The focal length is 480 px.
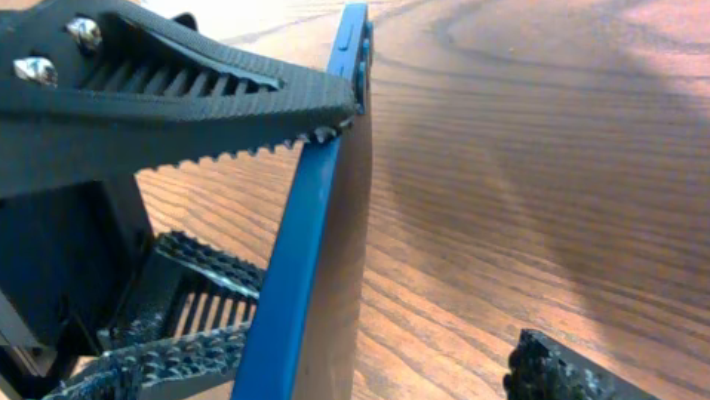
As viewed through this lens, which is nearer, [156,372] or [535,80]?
[156,372]

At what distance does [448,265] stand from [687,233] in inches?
4.09

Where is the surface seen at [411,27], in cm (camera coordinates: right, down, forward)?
(4.3, -13.5, 38.6)

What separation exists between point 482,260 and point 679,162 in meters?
0.095

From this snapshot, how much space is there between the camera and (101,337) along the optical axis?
143 mm

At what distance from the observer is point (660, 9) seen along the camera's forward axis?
27.3cm

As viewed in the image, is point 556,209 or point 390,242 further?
point 390,242

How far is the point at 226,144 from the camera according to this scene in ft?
0.300

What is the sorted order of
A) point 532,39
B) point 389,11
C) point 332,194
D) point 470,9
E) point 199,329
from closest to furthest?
point 332,194 → point 199,329 → point 532,39 → point 470,9 → point 389,11

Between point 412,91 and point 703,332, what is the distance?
0.220 m

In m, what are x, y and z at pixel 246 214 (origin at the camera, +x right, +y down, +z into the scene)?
(-0.089, 0.012, 0.390)

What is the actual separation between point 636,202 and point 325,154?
0.192 meters

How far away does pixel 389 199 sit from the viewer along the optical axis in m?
0.311

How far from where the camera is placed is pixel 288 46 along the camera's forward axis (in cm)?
48.5

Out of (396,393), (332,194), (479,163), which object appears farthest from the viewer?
(479,163)

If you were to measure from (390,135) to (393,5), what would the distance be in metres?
0.141

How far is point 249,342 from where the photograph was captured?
0.061 metres

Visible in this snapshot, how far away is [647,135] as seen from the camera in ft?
0.798

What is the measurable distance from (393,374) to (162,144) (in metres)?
0.201

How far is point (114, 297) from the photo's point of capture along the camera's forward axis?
15.2 cm

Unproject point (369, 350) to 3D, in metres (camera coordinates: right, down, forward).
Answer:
(0.008, 0.083, 0.266)

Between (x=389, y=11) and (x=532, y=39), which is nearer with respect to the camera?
(x=532, y=39)

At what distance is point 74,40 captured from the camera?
9.8 cm
